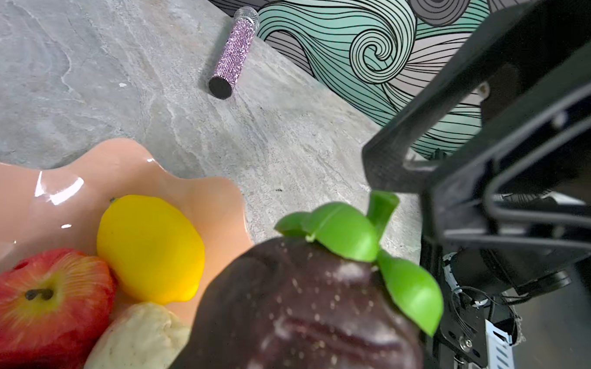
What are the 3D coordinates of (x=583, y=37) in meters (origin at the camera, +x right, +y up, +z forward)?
(0.092, 0.044, 0.090)

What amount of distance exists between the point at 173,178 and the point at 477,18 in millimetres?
565

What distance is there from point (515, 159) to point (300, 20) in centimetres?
64.5

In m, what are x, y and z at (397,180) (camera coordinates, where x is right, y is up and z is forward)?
(0.035, 0.001, 0.099)

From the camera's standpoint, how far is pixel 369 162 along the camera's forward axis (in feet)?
0.316

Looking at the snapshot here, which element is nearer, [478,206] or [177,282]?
[478,206]

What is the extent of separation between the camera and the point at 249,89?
1.572 ft

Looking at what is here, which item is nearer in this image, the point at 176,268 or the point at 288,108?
the point at 176,268

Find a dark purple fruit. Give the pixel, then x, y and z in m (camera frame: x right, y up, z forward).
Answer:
[304, 335], at (0.002, -0.028, 0.060)

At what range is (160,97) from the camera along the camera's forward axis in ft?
1.271

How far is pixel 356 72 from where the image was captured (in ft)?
2.078

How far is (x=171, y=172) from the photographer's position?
0.332 m

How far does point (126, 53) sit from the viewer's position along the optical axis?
16.11 inches

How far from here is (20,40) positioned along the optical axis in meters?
0.347

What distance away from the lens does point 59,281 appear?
0.572 feet

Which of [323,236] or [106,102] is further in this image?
[106,102]

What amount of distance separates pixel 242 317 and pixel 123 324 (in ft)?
0.530

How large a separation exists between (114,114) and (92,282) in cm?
22.7
